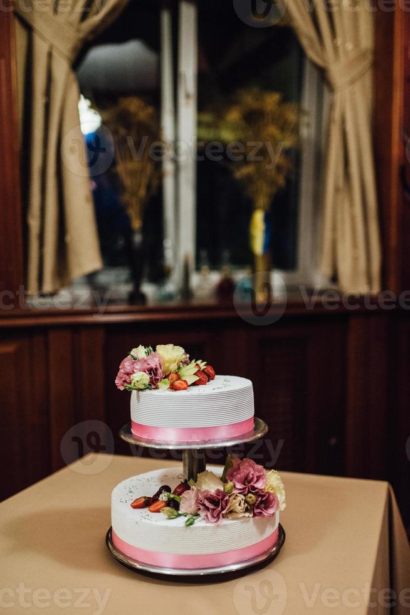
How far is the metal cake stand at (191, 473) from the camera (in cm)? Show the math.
Endpoints: (105, 536), (286, 535)
Physical size ≈ 30.8 cm
Size in the image = √((286 − 105)² + (536 − 535)²) = 181 px
Focal length ≈ 590 px
Depth = focal length × physical size / size in the image = 590 × 30.8 / 181 = 100.4 cm
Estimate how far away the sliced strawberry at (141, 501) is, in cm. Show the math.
Endpoints: (130, 505), (152, 500)
Physical size ≈ 4.1 cm
Size in the image = √((152 − 130)² + (505 − 500)²) = 23 px
Depth = focal length × physical size / size in the image = 590 × 4.1 / 23 = 105.2 cm
